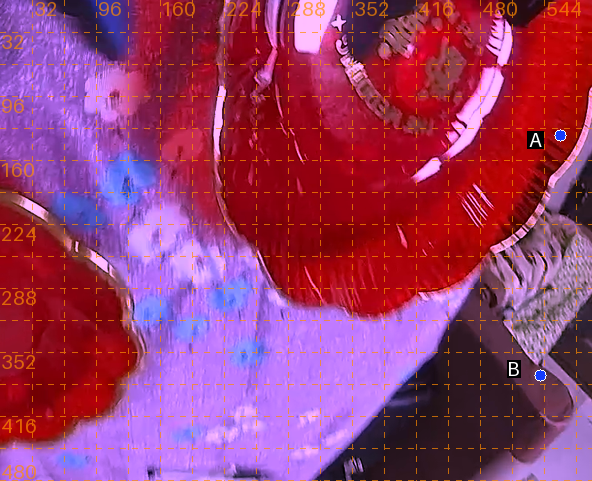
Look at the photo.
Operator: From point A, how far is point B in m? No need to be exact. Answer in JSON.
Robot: {"value_m": 1.19}
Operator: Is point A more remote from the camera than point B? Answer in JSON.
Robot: {"value": false}
